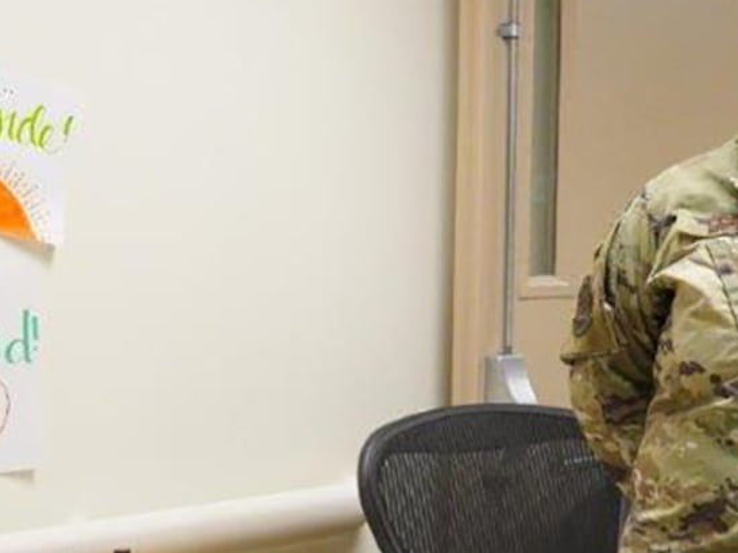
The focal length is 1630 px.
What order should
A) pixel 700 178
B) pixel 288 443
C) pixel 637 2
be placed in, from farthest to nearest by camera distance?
pixel 637 2, pixel 288 443, pixel 700 178

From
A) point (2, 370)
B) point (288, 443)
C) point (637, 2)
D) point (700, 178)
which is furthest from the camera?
point (637, 2)

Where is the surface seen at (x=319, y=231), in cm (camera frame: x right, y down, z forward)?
(-8, -8, 291)

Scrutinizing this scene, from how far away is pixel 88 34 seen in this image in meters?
2.54

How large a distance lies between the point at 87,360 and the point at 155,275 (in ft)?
0.60

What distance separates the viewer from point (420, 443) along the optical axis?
2672 millimetres

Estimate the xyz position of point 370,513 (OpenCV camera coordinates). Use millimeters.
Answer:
(2, 371, 2557)

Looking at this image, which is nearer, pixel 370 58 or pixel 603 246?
pixel 603 246

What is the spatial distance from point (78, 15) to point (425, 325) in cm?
93

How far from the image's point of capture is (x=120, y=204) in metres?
2.59

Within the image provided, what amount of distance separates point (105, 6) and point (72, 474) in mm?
707

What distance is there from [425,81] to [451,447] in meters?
0.75

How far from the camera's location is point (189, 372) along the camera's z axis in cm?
270

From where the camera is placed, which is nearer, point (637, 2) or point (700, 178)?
point (700, 178)

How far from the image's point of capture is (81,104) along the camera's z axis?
253 centimetres

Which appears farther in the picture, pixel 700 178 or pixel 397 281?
pixel 397 281

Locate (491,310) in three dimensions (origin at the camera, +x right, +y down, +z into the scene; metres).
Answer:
(0.24, 0.07, 3.13)

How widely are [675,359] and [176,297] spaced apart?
1017mm

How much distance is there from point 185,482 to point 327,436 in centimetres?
34

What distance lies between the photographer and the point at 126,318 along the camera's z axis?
261 centimetres

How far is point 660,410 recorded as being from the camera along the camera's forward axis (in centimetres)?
195

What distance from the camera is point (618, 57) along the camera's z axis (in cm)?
342

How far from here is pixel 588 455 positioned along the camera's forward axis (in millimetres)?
2854
